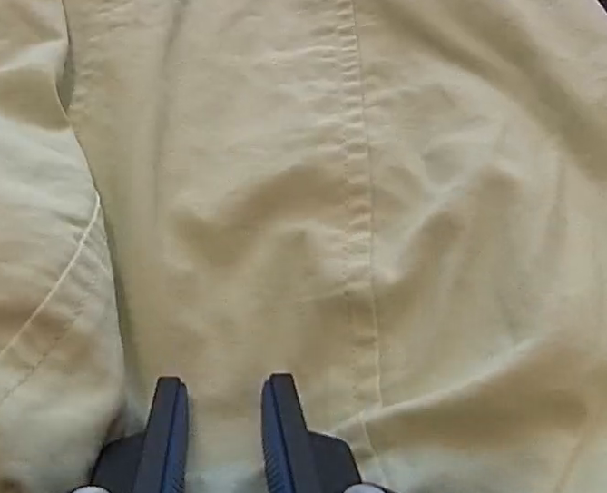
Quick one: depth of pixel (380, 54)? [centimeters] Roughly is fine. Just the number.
16
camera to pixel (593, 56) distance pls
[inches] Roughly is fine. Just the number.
6
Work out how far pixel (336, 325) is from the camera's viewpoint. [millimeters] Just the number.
115
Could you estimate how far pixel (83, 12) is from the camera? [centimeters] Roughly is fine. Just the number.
17
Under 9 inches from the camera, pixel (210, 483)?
Yes.
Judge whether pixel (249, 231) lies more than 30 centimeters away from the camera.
No.
